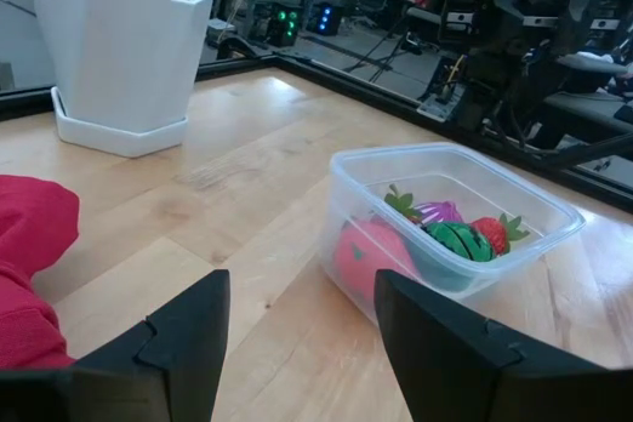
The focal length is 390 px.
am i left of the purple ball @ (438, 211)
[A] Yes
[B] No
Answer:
[A] Yes
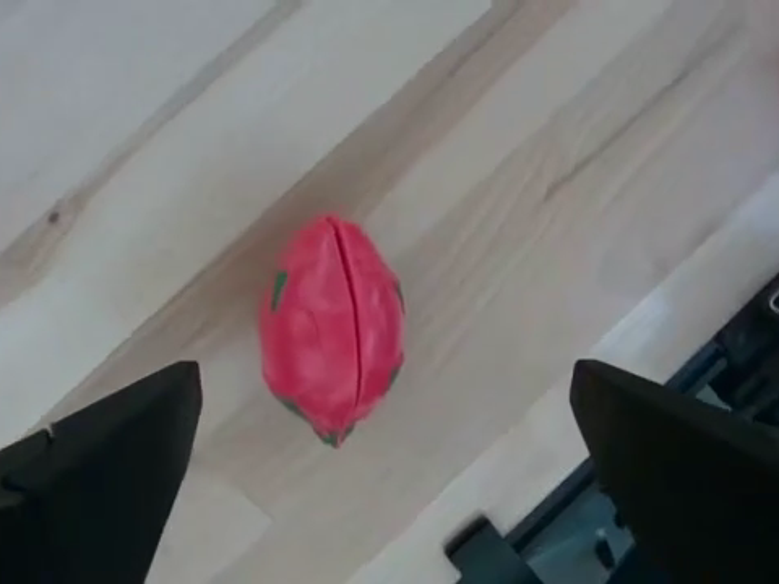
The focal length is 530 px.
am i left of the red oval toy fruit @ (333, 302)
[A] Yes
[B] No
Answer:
[B] No
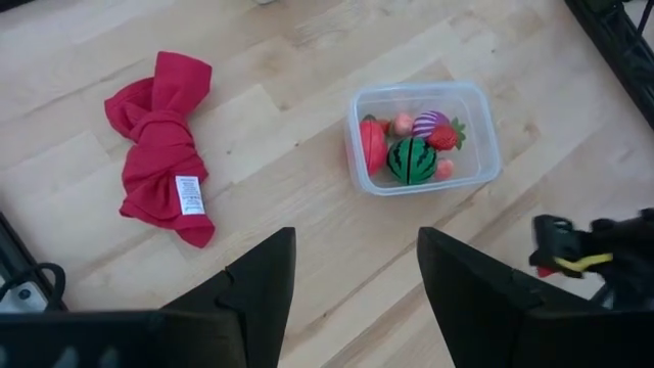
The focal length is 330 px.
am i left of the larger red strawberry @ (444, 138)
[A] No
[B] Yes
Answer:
[B] Yes
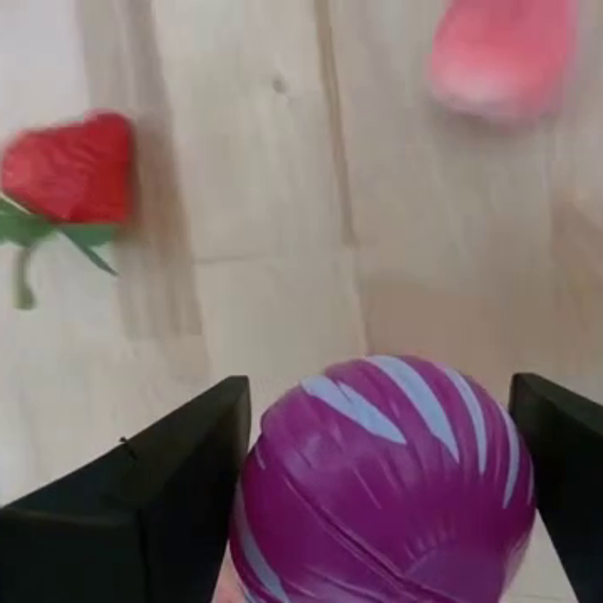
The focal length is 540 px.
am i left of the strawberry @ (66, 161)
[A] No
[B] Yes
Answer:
[A] No
